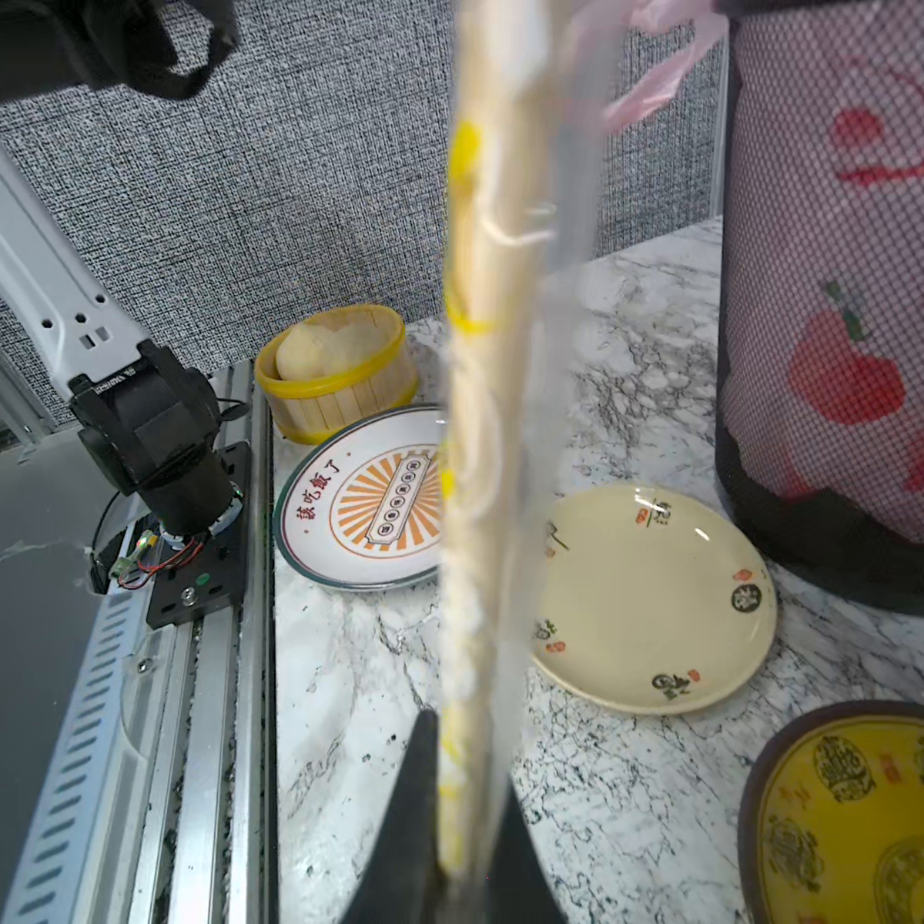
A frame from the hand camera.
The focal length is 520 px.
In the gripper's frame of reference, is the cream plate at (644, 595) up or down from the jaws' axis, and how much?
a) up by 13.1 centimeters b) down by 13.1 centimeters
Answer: b) down by 13.1 centimeters
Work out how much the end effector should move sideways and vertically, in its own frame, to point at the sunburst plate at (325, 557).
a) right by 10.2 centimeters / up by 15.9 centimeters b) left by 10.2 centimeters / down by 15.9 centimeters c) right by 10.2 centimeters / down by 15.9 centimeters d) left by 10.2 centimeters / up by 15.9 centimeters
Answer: b) left by 10.2 centimeters / down by 15.9 centimeters
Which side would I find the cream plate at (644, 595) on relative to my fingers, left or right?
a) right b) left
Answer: a) right
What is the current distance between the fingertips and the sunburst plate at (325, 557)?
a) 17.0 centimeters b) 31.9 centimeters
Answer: b) 31.9 centimeters
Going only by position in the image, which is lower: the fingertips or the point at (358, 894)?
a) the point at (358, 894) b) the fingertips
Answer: a) the point at (358, 894)
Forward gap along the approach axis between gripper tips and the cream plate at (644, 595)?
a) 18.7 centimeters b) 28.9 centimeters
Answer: a) 18.7 centimeters
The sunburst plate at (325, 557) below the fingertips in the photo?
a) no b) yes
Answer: a) no
